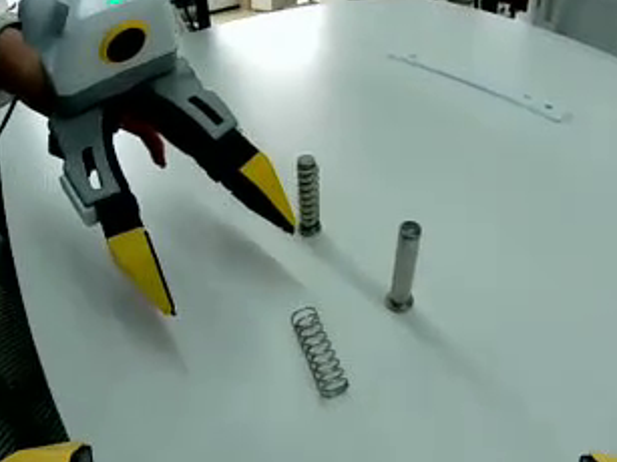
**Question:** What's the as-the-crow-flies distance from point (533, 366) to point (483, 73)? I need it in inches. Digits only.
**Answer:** 19.8

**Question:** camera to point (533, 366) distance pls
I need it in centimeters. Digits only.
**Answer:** 20.8

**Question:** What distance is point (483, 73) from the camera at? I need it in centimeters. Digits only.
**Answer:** 57.4

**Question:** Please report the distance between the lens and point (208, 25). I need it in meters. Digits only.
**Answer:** 1.013

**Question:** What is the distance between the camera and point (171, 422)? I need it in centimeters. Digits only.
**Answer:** 19.4

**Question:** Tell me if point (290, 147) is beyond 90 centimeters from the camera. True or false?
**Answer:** False.

